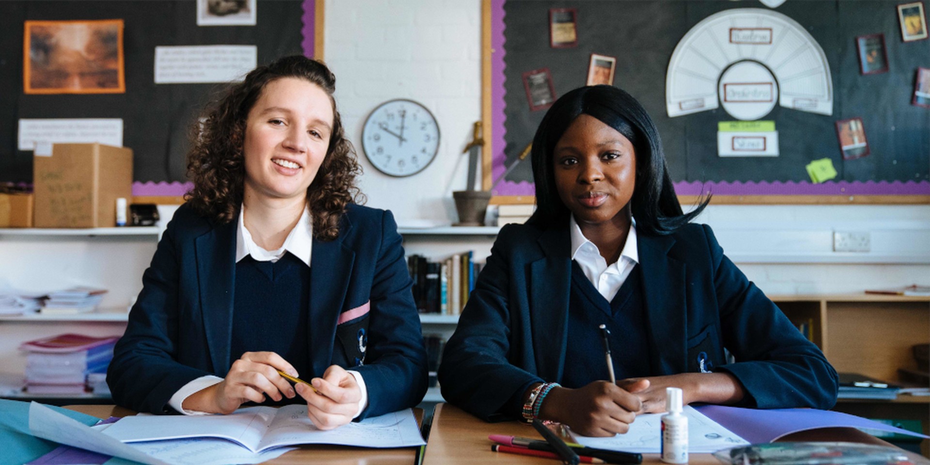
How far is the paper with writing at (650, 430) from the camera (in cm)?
85.7
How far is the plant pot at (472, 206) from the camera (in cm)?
302.0
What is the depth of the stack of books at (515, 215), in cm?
306.2
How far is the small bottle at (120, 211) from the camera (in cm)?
304.1
